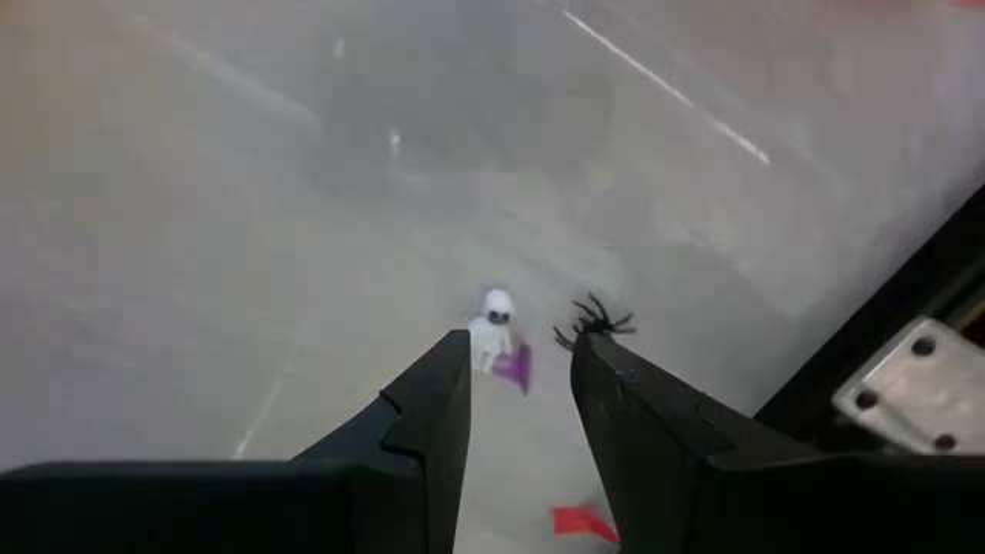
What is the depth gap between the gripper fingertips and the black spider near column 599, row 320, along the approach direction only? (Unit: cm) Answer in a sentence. Along the tool axis, the black spider near column 599, row 320 sits beyond the tool tip by 9.0 cm.
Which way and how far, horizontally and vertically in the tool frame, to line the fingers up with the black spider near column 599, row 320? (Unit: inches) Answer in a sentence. To line the gripper up with the black spider near column 599, row 320 in its own frame, it should move 1.3 in to the right and 1.3 in down.
